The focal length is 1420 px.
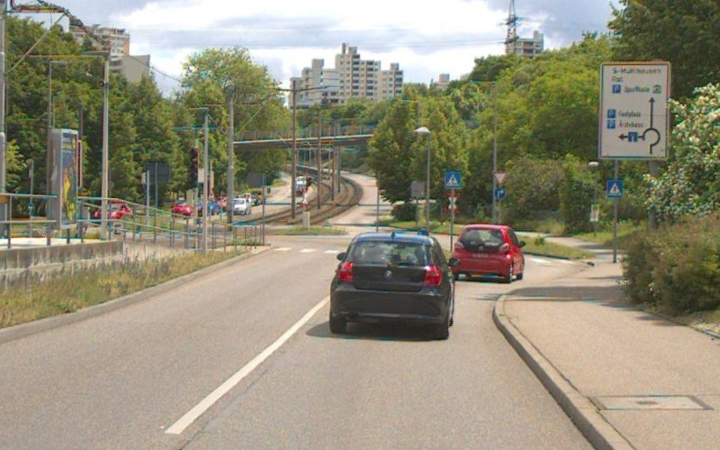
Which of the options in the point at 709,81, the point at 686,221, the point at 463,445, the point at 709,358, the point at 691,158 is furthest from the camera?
the point at 709,81

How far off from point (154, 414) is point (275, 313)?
1245cm

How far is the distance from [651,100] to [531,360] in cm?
1341

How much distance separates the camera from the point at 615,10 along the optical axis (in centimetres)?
3405

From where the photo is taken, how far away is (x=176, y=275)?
31.0 meters

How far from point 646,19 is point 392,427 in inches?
906

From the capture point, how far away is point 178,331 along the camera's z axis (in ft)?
64.6

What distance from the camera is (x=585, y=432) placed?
11256 millimetres

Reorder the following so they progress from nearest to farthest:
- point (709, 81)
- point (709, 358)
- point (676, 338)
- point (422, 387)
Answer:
point (422, 387)
point (709, 358)
point (676, 338)
point (709, 81)

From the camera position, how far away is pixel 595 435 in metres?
11.2

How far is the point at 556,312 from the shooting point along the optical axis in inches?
945

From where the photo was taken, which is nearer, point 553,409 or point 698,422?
point 698,422

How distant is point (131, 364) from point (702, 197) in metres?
14.8

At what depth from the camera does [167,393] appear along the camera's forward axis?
41.7 feet

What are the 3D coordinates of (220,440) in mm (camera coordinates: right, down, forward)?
(-1017, 1506, 10326)

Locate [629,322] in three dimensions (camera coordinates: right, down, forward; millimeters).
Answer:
(4040, 1399, 21572)

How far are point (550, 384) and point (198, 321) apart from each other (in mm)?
8092

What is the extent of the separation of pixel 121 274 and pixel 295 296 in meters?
3.74

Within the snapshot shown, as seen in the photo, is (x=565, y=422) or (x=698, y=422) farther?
(x=565, y=422)

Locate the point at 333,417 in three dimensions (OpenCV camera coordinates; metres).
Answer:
(-0.22, 1.49, 11.52)

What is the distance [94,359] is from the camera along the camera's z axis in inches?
607

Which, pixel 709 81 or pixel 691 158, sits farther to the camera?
pixel 709 81

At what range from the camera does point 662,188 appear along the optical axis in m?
28.2
